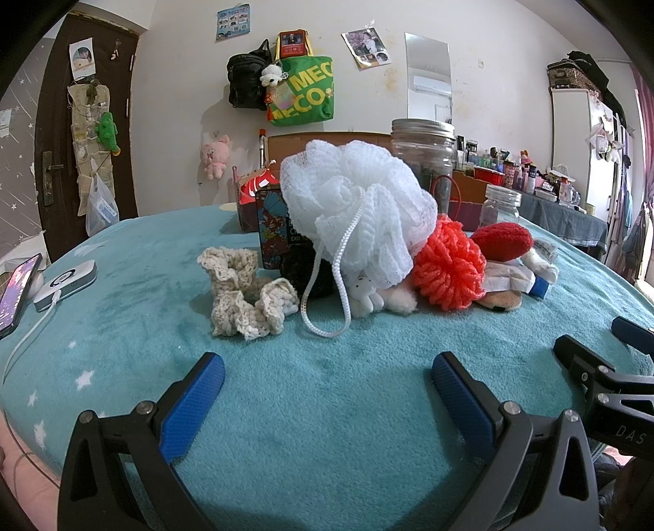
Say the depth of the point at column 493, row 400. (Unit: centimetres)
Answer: 6.5
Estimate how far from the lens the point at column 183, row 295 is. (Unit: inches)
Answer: 6.8
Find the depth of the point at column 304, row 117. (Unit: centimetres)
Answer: 100.5
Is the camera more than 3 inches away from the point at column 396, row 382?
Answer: yep
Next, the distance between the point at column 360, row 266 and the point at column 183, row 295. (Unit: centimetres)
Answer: 13.9
